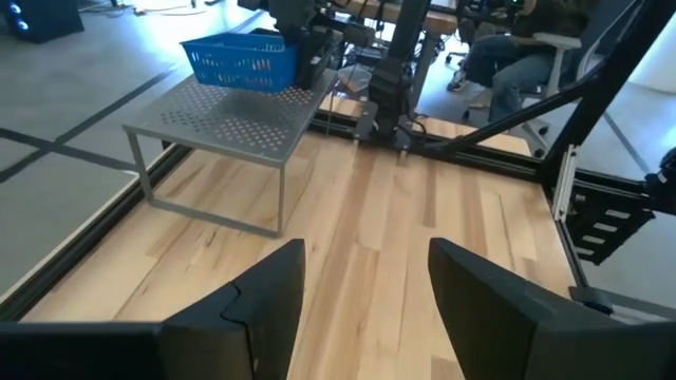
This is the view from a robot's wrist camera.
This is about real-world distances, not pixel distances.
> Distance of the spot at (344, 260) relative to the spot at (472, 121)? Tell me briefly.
I'd say 2.38 meters.
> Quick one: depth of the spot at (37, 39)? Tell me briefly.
About 2.85 meters.
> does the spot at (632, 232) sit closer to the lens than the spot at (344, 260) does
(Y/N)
N
